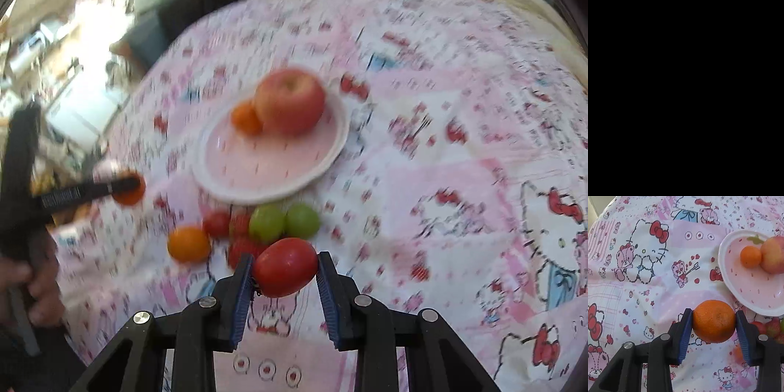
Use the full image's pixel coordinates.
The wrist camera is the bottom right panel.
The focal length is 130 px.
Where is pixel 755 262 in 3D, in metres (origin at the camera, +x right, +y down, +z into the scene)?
(0.127, -0.057, 0.207)

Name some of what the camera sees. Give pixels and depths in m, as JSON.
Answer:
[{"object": "pink-and-white cartoon-cat tablecloth", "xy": [646, 264], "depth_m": 0.215}]

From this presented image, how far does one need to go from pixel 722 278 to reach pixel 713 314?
12.5cm

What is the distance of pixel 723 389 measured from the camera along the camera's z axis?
13.8 centimetres

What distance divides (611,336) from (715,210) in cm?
33.2

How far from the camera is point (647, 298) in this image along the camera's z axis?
0.621 ft

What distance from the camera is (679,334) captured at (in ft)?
0.29

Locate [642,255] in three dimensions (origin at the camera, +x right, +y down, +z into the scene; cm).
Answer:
(-8.0, -6.6, 21.6)

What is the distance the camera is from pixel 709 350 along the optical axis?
177mm

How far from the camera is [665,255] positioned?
0.741 feet

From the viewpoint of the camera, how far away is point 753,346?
0.07 metres

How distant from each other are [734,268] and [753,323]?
4.36 inches

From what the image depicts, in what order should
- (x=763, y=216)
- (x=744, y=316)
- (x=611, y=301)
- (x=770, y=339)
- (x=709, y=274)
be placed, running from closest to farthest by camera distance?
(x=770, y=339) → (x=744, y=316) → (x=611, y=301) → (x=709, y=274) → (x=763, y=216)

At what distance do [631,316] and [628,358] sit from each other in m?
0.12

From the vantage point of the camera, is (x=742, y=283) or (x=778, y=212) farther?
(x=778, y=212)

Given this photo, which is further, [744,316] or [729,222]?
[729,222]

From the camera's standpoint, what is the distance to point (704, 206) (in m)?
0.26

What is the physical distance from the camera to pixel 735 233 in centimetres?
23.0
